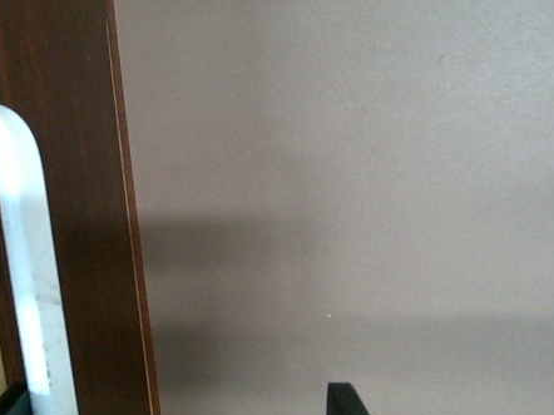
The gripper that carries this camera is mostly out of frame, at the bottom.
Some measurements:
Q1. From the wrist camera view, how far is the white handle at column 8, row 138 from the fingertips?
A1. 10.3 cm.

